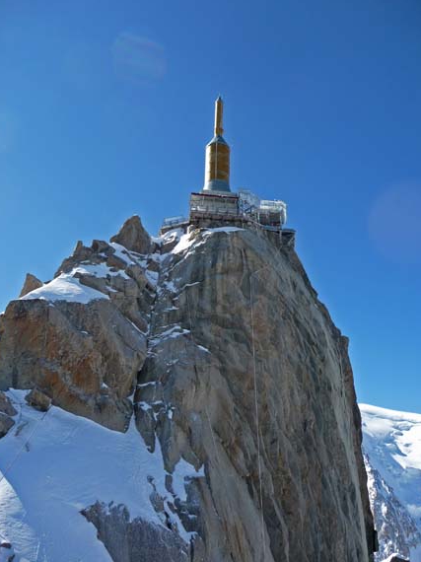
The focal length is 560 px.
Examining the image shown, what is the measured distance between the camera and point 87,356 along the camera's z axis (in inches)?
1201

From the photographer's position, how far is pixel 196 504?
89.1 feet

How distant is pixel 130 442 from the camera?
28867mm

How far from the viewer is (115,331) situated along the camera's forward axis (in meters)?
33.3

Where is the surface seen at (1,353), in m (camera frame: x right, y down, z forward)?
(-11.00, 3.81, 29.42)

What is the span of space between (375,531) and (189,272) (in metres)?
30.7

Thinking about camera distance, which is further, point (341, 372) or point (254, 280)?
point (341, 372)

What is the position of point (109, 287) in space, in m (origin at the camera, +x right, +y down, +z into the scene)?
(-6.52, 0.41, 36.15)

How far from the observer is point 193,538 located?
1015 inches

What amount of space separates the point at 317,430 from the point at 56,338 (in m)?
19.0

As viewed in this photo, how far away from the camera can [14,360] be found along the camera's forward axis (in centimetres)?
2940

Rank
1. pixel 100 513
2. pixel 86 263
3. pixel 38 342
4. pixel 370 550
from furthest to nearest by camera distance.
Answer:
1. pixel 370 550
2. pixel 86 263
3. pixel 38 342
4. pixel 100 513

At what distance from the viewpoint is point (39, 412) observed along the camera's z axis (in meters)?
27.8

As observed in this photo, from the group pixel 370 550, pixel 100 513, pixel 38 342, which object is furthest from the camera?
pixel 370 550

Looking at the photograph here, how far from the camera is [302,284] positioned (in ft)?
153

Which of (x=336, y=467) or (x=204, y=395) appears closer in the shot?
(x=204, y=395)

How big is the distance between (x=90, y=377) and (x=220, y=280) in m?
12.1

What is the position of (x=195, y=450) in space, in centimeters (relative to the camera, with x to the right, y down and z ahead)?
(-78, 897, 2968)

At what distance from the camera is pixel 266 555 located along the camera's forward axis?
30.0m

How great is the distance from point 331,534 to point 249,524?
8975 millimetres

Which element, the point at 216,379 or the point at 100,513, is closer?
the point at 100,513

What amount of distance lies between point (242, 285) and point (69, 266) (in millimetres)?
12041

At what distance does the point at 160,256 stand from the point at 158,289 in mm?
4376
